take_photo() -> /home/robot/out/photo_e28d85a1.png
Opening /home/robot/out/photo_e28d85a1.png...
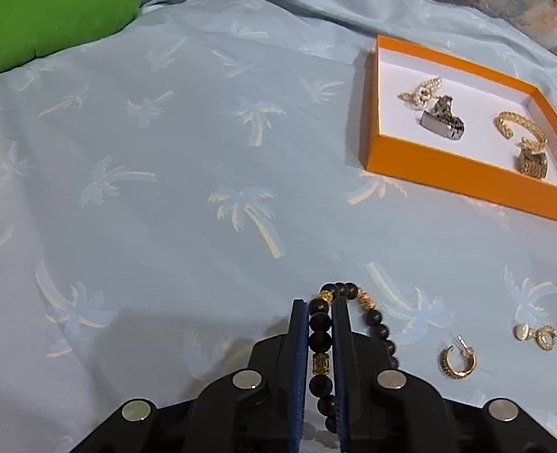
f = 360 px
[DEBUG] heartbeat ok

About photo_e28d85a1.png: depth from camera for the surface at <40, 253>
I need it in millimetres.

168 millimeters

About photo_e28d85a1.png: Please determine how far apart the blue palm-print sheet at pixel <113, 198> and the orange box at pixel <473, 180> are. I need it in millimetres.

233 millimeters

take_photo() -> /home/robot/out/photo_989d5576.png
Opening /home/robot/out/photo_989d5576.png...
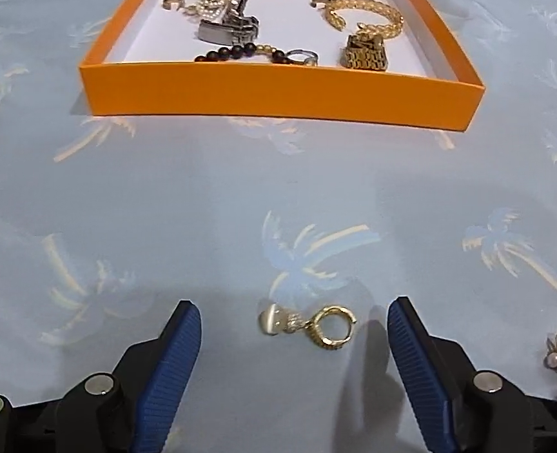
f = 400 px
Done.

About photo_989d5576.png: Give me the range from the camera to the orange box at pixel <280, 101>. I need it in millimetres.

186 millimeters

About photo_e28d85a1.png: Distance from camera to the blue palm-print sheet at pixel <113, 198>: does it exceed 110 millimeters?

yes

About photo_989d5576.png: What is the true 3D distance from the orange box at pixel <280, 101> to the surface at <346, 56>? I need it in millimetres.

68 millimeters

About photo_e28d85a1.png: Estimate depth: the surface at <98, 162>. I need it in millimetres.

219 millimeters

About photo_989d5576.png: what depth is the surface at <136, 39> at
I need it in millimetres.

234 millimeters

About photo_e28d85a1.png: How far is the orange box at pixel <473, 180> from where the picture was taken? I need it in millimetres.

222 millimeters

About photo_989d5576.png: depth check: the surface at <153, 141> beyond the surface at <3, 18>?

no

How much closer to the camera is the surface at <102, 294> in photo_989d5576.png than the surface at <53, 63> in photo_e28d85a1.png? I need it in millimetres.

182 millimeters

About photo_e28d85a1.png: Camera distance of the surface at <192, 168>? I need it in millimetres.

224 millimeters

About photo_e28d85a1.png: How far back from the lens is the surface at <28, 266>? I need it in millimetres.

162 millimeters

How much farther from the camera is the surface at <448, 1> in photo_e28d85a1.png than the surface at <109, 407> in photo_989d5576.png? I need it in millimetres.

335 millimeters

